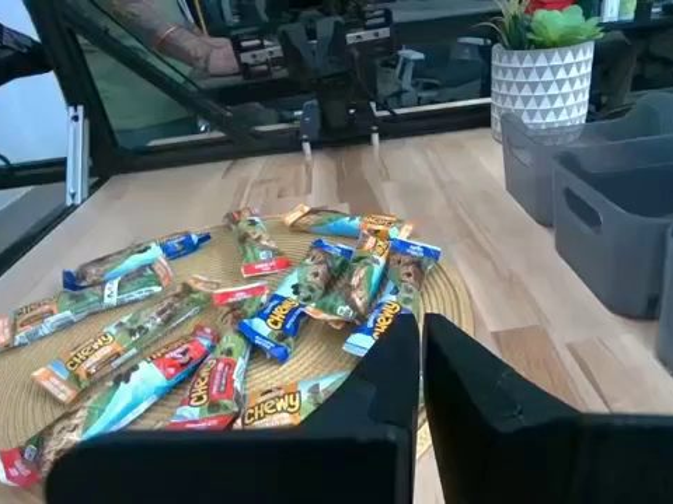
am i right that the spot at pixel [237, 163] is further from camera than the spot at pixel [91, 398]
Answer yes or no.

yes

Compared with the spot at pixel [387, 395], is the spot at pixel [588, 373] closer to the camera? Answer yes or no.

no

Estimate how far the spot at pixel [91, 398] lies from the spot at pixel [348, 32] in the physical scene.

44.4 cm

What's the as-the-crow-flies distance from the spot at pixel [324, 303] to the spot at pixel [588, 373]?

17.6 cm

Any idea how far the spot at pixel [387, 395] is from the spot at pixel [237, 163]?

69.6 cm

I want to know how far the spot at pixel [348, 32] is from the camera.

52.2 cm

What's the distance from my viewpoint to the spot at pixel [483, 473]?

5.9 cm

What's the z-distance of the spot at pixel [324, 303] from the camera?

32.8 cm

